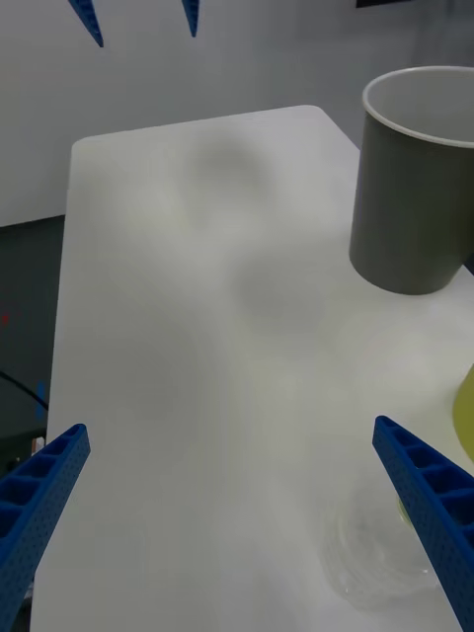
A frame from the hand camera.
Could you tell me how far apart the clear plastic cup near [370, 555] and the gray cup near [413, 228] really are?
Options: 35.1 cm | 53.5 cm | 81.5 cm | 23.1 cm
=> 35.1 cm
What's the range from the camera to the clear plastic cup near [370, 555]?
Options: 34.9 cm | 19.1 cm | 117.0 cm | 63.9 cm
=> 34.9 cm
